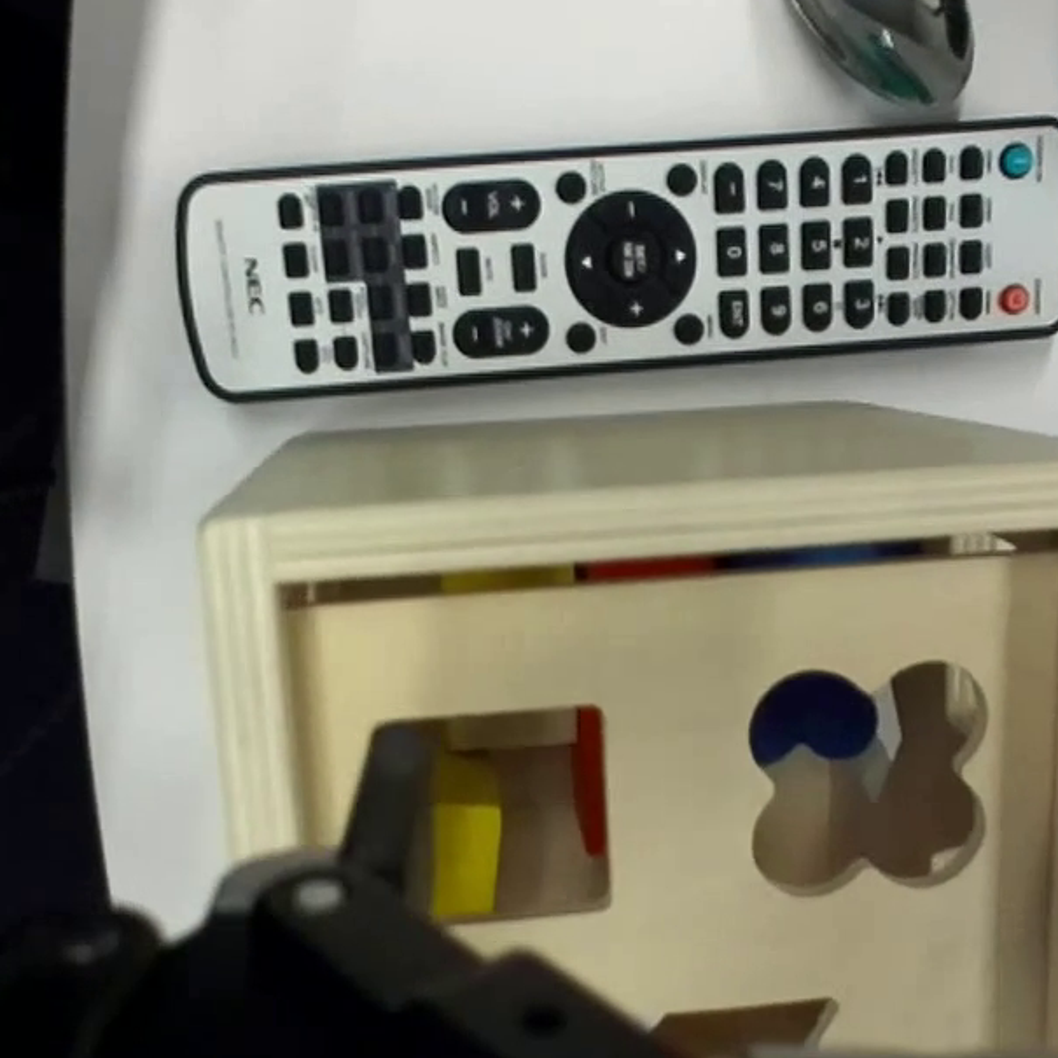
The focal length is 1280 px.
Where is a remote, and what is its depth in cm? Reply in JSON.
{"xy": [630, 252], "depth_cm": 28.2}
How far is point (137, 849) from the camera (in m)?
0.321
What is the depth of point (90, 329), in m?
0.293
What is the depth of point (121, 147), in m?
0.286
